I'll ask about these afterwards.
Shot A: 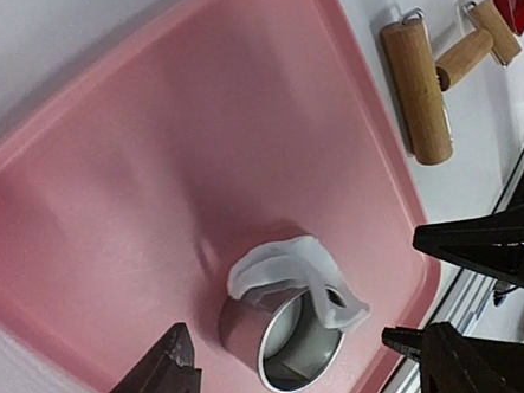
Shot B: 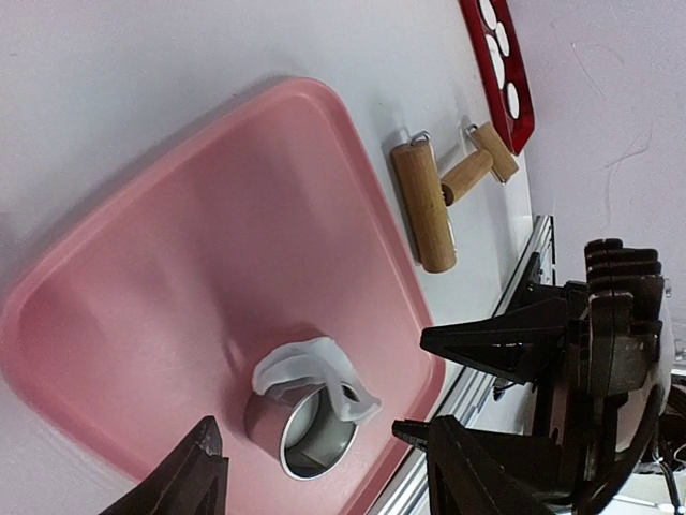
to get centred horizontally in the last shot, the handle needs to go left.
